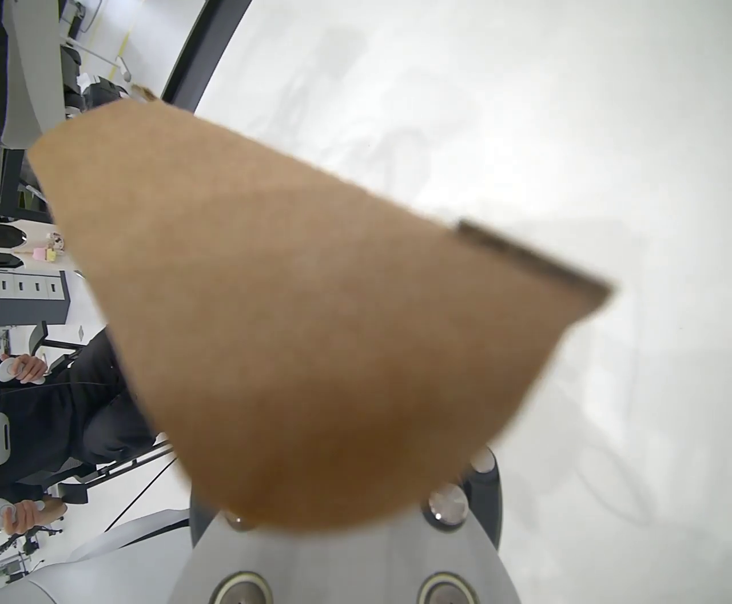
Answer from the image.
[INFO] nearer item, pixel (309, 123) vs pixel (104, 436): pixel (309, 123)
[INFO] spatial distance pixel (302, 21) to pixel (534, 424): 38.4 cm
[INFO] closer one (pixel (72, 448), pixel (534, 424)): pixel (534, 424)
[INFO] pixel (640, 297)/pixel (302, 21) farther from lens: pixel (302, 21)
